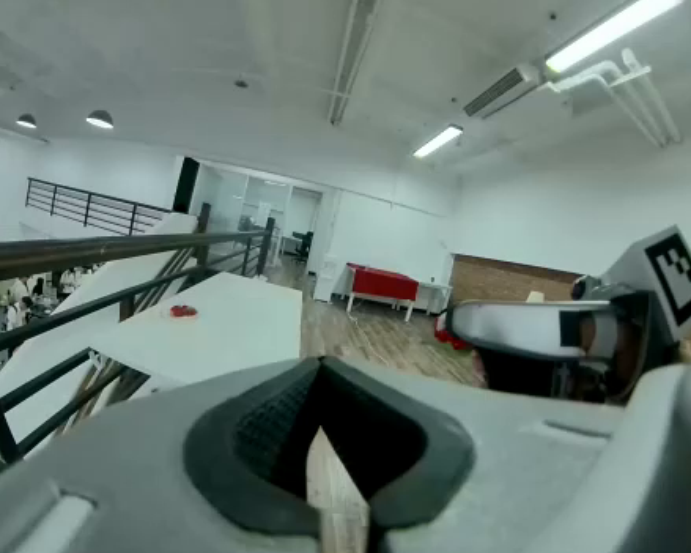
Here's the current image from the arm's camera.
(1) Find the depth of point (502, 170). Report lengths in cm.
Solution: Approx. 358.6 centimetres
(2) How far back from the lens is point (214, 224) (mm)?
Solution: Approx. 5824 millimetres
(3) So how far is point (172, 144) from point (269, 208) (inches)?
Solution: Approx. 118.2 inches
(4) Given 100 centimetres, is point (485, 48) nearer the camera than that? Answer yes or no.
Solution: No
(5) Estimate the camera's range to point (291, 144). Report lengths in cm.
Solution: Approx. 404.2 centimetres
